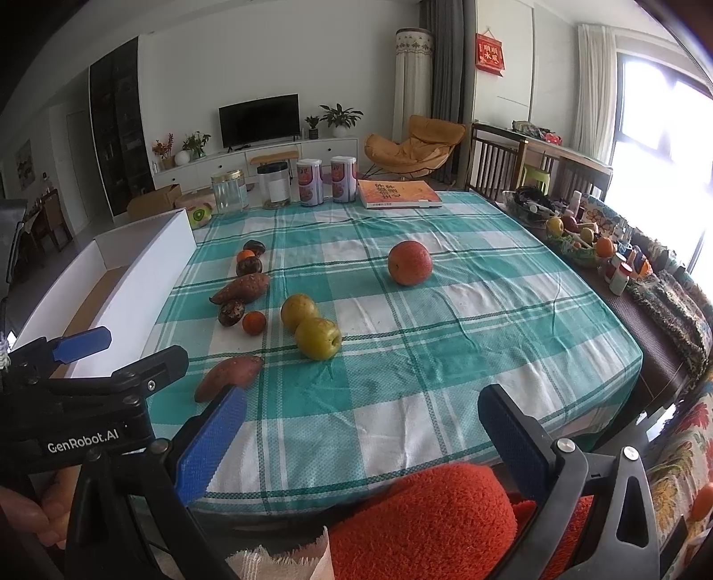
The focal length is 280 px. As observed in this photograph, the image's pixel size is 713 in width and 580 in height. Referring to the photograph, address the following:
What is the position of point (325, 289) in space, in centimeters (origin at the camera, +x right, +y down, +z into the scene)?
(-5.5, -2.6, 41.9)

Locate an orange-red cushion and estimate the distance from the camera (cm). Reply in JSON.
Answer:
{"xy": [428, 518], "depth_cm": 15.3}

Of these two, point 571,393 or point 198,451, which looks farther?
point 571,393

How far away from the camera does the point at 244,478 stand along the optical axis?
0.207 meters

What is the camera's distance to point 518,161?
5.144 ft

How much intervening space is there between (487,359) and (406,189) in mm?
551

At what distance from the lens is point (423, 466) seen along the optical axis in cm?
22.4

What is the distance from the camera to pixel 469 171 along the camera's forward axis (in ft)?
7.230

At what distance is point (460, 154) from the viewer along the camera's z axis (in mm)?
2234

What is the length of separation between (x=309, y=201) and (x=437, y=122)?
2103 millimetres

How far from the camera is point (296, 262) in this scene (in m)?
0.474

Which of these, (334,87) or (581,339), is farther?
(334,87)

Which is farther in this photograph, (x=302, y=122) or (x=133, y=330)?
(x=302, y=122)

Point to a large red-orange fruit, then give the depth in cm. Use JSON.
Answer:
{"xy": [409, 263], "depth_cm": 39.2}

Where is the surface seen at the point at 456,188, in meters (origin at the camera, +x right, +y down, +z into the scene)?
(0.920, -1.146, 2.370)

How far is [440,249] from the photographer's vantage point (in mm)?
513

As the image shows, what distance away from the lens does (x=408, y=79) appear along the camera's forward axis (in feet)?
6.748

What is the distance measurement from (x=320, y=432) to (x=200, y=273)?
0.389 meters

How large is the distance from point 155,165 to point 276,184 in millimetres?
2923
